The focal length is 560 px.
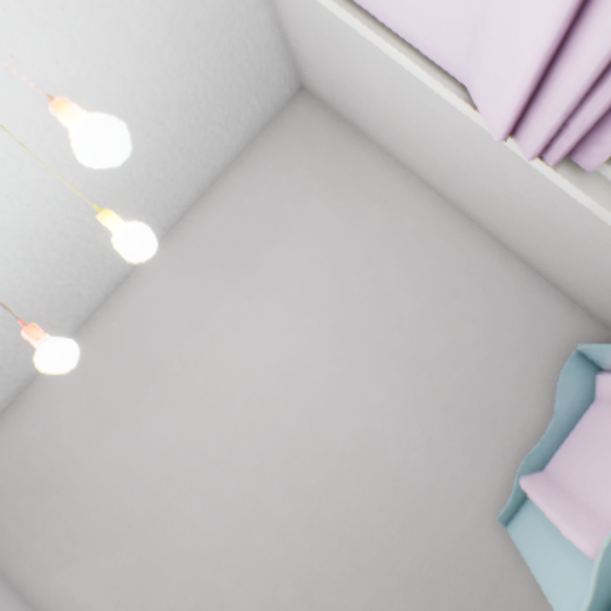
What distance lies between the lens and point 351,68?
168 cm

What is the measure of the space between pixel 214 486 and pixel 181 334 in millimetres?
585

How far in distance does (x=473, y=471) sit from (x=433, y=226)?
37.3 inches

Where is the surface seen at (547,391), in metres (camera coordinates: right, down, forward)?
(0.94, 0.33, 2.06)

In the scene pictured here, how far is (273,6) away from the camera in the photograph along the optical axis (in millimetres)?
1720

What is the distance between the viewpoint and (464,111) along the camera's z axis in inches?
52.6

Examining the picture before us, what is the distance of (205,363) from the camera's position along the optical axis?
2282 millimetres

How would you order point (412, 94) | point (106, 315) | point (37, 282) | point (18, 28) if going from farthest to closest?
point (106, 315)
point (37, 282)
point (412, 94)
point (18, 28)

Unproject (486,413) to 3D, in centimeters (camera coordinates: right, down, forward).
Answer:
(70, 41, 209)

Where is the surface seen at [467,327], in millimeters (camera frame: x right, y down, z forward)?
(644, 81, 2122)

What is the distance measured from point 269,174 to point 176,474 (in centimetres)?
121

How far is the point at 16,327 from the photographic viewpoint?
2003 mm

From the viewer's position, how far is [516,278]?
2101 millimetres

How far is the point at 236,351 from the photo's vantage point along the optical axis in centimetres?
227

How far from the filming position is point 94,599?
2.29 meters

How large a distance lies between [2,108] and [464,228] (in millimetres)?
1554

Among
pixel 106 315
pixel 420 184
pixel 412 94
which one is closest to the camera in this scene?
pixel 412 94

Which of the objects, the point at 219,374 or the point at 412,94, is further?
the point at 219,374

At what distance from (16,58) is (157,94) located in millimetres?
460

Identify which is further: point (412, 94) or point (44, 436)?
point (44, 436)

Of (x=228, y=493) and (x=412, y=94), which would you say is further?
(x=228, y=493)

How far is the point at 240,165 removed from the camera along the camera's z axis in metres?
2.31

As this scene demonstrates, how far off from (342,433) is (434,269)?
0.72 metres
